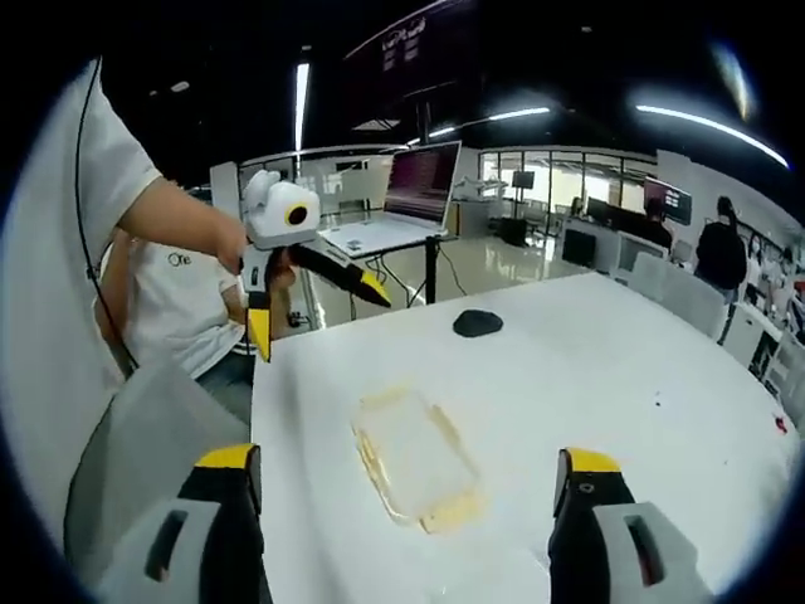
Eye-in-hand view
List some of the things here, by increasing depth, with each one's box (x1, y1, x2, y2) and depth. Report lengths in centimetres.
clear plastic tray: [352, 389, 480, 532]; 27.0 cm
laptop: [319, 142, 460, 258]; 69.6 cm
black monitor: [586, 198, 611, 224]; 330.4 cm
black monitor: [512, 171, 535, 190]; 415.3 cm
gray chair: [548, 205, 570, 235]; 447.5 cm
gray chair: [523, 201, 547, 229]; 487.3 cm

